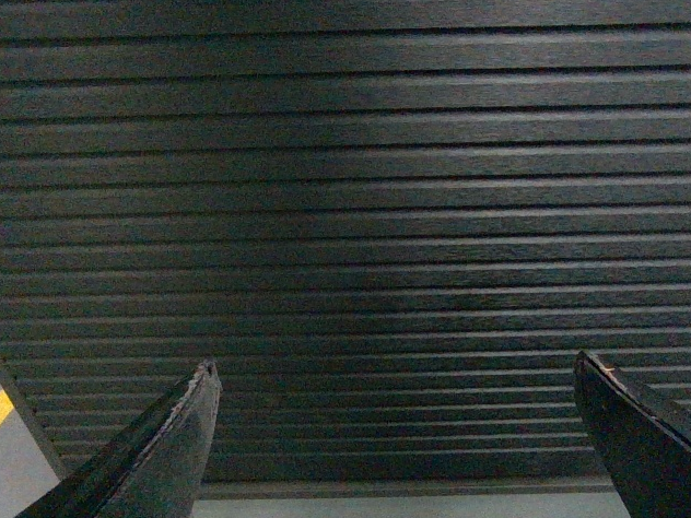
depth to the spot at pixel column 109, row 104:
27.6 cm
nearer to lens (the spot at pixel column 384, row 292 / the spot at pixel column 280, row 495):
the spot at pixel column 384, row 292
the spot at pixel column 399, row 322 depth:
35.3 cm
3D distance between the spot at pixel column 545, row 374 and the spot at pixel column 159, row 494:
37.6 cm
